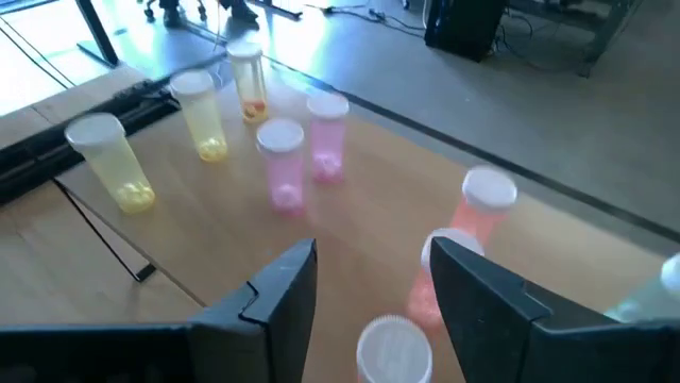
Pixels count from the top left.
From the camera's point of view, which way should the gripper move to get away from the pink bottle located at (279, 132), right or left?
right
If the white ribbed cap located at (96, 131) and the pink bottle located at (279, 132) were packed into a tray keeping their left-to-right order from the photo, which end would the white ribbed cap located at (96, 131) go in, right or left?
left
